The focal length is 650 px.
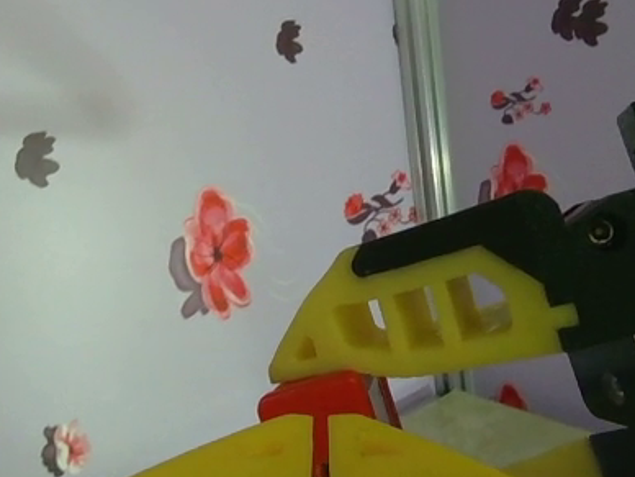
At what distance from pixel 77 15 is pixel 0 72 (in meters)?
0.077

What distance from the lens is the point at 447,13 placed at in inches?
27.49

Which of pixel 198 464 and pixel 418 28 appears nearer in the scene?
pixel 198 464

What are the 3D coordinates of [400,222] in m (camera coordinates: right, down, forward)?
(0.095, -0.019, 0.741)

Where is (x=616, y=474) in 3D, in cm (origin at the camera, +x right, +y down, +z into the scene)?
(5.1, 4.0, 11.1)

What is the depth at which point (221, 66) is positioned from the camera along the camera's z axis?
0.587 m

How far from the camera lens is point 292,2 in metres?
0.631

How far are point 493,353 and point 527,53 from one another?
600 millimetres

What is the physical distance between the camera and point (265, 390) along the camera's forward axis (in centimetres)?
63.8

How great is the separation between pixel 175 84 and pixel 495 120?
1.111 feet

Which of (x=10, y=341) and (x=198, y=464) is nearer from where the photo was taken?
(x=198, y=464)

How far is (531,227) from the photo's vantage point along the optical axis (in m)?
0.098

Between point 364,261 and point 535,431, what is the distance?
23.20 inches

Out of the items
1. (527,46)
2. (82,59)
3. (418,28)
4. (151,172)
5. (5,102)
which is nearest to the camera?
(5,102)

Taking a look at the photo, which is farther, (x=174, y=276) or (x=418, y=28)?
(x=418, y=28)

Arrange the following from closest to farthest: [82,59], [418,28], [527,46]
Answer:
1. [82,59]
2. [527,46]
3. [418,28]

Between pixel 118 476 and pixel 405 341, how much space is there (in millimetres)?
506

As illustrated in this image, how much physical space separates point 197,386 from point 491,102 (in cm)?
41.6

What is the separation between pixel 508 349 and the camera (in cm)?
10.2

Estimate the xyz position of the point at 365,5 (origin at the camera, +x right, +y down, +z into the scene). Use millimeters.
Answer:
(53, -254, 690)

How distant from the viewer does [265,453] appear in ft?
0.258

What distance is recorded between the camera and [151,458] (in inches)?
22.31

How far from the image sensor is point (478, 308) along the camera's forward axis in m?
0.109
